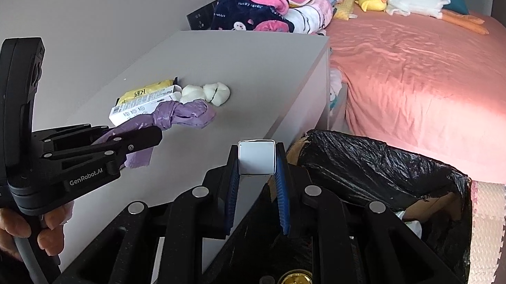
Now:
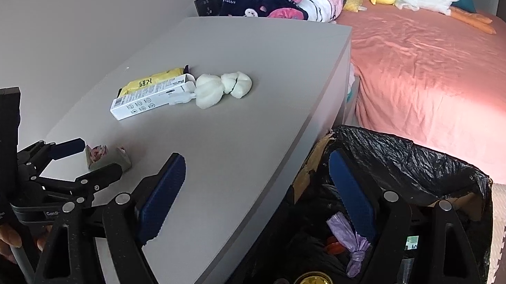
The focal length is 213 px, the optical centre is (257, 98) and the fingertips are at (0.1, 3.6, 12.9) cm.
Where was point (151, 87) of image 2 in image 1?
[145, 96]
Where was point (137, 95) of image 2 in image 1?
[132, 103]
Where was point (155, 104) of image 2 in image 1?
[147, 112]
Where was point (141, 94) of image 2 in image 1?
[136, 102]
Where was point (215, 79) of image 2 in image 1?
[198, 89]
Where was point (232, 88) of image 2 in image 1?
[212, 97]
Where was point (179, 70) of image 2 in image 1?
[169, 81]
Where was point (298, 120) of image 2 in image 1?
[267, 124]
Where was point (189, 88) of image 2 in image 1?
[176, 97]
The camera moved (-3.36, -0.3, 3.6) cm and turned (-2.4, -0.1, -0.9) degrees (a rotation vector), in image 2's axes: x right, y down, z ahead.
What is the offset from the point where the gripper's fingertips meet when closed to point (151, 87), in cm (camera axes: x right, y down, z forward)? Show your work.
Match in image 1: (145, 96)
Lens distortion: too large to triangulate
Estimated depth ≈ 29.8 cm
Right of the camera ≈ -16.2 cm
Down from the camera ≈ -1.8 cm
From the fingertips = (right, down, depth) - fingertips = (-16.2, -1.8, 29.8) - (0.1, 3.6, 12.9) = (-16.3, -5.4, 16.9) cm
Between the fingers? no
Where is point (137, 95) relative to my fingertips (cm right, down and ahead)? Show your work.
Match in image 1: (132, 103)
Lens distortion: too large to triangulate
Estimated depth ≈ 29.2 cm
Right of the camera ≈ -18.5 cm
Down from the camera ≈ -0.6 cm
From the fingertips = (right, down, depth) - fingertips = (-18.5, -0.6, 29.2) - (0.1, 3.6, 12.9) = (-18.6, -4.2, 16.3) cm
Between the fingers? no
